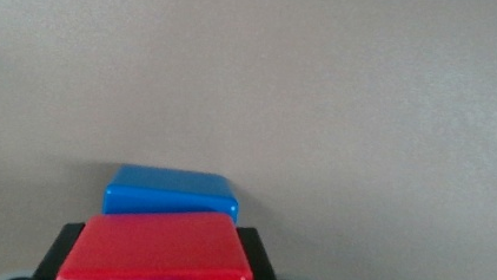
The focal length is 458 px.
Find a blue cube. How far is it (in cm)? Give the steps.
Position in the image: (168, 192)
Edges: (106, 188), (236, 198)
Size in the image = √((236 - 106)² + (198 - 188)²) = 130 px
Actual size ≈ 4.9 cm
Depth = focal length × actual size / size in the image = 458 × 4.9 / 130 = 17.3 cm
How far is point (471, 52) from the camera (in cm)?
22.0
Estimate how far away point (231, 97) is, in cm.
21.3
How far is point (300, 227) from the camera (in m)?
0.215
